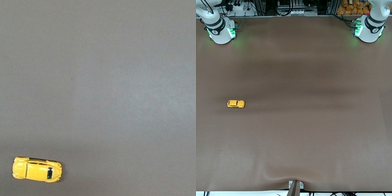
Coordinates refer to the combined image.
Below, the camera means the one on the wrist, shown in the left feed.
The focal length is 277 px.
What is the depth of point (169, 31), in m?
0.59
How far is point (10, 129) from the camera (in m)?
0.61
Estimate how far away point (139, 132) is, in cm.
61.0
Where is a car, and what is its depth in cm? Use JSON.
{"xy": [38, 170], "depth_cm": 57.3}
